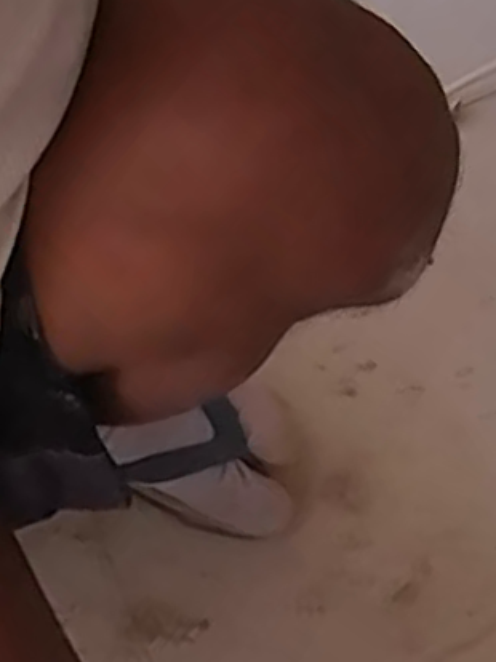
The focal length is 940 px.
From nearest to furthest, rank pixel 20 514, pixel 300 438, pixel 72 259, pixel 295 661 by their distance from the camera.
pixel 72 259
pixel 20 514
pixel 295 661
pixel 300 438

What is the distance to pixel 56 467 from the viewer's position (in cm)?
38.6

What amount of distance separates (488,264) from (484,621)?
10.01 inches

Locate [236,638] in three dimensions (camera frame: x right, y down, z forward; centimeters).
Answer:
(-0.4, 17.9, 60.7)

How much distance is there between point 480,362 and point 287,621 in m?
0.212

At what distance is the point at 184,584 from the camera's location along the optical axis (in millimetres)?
626

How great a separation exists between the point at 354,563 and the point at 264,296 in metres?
0.372

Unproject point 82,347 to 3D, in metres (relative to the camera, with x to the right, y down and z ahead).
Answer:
(-0.052, 0.004, 0.314)

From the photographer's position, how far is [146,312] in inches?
11.55

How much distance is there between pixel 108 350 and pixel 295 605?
0.345m

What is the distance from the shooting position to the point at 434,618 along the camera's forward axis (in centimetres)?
59.6

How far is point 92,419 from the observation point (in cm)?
36.0

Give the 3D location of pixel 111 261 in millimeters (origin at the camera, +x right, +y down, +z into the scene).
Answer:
(-39, -21, 280)

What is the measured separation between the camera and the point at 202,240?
0.261m

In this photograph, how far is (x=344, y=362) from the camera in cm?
68.5

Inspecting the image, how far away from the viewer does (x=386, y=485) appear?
0.641 meters

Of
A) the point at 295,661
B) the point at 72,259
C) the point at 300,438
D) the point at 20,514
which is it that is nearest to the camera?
the point at 72,259

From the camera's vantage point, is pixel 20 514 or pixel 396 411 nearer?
pixel 20 514

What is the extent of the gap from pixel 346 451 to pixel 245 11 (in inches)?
17.15

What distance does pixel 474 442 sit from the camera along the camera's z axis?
0.647 m

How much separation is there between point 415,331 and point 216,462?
176 mm

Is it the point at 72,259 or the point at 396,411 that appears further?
the point at 396,411

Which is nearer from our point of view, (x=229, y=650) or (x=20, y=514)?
(x=20, y=514)
